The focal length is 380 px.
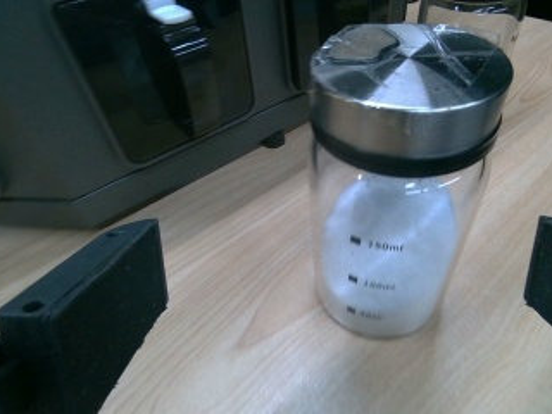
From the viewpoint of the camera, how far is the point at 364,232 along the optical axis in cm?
12.9

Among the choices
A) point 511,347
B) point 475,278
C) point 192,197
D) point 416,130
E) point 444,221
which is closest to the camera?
point 416,130

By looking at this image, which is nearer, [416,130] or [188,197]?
[416,130]

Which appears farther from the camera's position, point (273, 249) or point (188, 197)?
point (188, 197)

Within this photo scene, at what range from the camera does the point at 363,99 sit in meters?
0.104

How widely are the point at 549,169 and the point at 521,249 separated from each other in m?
0.078

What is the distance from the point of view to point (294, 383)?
15.4 centimetres

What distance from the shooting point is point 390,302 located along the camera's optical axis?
14.8 cm

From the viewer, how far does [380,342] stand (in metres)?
0.162

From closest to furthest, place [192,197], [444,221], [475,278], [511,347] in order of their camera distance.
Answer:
[444,221]
[511,347]
[475,278]
[192,197]

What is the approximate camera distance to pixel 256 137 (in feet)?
0.883

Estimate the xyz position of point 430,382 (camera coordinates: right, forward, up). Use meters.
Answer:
(0.063, 0.148, -0.072)

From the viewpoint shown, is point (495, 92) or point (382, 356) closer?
point (495, 92)

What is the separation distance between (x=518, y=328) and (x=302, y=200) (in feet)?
0.429

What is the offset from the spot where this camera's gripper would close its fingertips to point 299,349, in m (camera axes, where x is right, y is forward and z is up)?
(-0.008, 0.052, -0.055)

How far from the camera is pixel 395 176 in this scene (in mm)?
113

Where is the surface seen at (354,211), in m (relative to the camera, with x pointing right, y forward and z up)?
(0.027, 0.127, -0.001)

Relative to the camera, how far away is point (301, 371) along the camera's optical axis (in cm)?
15.8

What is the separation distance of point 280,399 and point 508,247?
14.0 centimetres

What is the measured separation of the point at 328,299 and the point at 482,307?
2.88 inches

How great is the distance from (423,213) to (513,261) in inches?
3.99

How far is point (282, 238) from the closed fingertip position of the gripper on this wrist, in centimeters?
10.1

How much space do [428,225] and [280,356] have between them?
87 millimetres

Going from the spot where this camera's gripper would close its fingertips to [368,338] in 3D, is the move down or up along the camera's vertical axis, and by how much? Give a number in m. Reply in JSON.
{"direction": "down", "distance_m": 0.051}

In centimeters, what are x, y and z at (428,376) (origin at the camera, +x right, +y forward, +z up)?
(6.3, 15.0, -7.0)

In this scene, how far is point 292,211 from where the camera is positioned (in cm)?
22.6

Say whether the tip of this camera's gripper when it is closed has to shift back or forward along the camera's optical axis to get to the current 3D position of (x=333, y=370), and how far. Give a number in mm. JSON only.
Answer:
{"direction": "forward", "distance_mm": 44}
